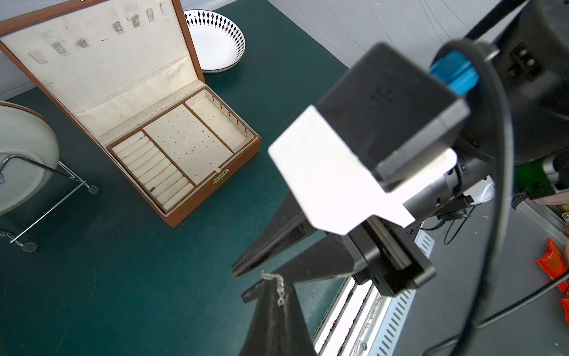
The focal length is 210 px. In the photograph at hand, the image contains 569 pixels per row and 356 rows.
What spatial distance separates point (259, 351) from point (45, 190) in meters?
0.509

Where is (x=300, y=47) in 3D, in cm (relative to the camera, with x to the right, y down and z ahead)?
(4.9, -38.2, 65.1)

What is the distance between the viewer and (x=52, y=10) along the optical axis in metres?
0.240

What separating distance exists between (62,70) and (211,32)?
0.390 metres

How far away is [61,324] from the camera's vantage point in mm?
303

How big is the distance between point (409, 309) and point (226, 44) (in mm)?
730

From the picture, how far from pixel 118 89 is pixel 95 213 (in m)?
0.207

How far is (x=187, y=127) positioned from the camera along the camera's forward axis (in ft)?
1.308

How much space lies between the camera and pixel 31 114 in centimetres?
26.9

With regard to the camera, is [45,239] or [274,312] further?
[45,239]

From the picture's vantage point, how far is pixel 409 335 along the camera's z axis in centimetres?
40.9

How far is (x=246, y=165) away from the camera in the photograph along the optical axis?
464mm

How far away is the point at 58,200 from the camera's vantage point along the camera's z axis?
1.168ft

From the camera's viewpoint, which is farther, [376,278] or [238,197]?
[238,197]

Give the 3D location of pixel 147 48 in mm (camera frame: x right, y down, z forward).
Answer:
(-233, -207, 347)

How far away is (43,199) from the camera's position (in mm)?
351

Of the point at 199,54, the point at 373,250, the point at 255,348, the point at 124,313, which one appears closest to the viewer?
the point at 255,348

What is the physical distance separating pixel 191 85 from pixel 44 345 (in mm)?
456

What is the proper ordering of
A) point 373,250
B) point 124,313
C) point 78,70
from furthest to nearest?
point 124,313
point 78,70
point 373,250

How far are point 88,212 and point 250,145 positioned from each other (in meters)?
0.306

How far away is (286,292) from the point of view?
0.082 metres

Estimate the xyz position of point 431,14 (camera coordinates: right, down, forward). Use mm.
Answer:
(351, -366, 502)

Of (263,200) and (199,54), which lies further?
(199,54)
